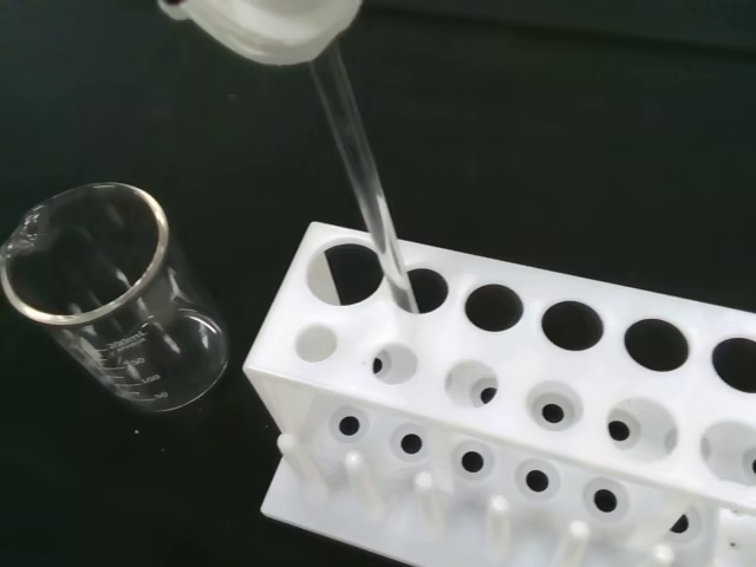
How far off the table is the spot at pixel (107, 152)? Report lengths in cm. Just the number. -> 0.0
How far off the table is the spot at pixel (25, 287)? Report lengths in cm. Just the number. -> 8.5
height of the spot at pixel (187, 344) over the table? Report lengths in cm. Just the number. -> 4.1
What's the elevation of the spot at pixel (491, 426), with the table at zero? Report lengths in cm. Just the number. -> 8.7
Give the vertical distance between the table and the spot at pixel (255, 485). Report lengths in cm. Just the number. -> 0.0
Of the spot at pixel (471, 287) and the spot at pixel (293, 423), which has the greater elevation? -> spot at pixel (471, 287)
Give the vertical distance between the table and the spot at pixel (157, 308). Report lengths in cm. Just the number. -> 7.6
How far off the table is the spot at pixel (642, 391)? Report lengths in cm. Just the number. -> 8.7
